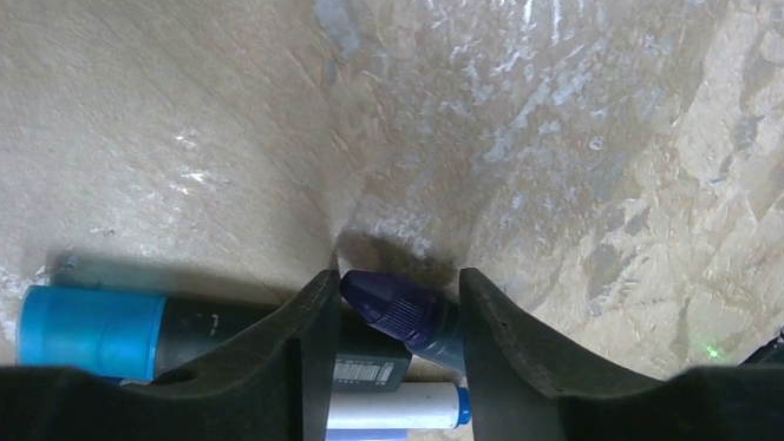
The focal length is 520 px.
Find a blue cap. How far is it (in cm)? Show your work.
Position in the image: (87, 329)
Edges: (19, 322), (157, 339)
Size in the image = √((157 − 19)² + (339 − 322)²) = 139 px
True size ≈ 3.3 cm
Distance = focal length × true size / size in the image = 520 × 3.3 / 139 = 12.3 cm
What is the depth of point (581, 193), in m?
0.15
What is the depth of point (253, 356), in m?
0.08
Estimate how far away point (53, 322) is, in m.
0.13
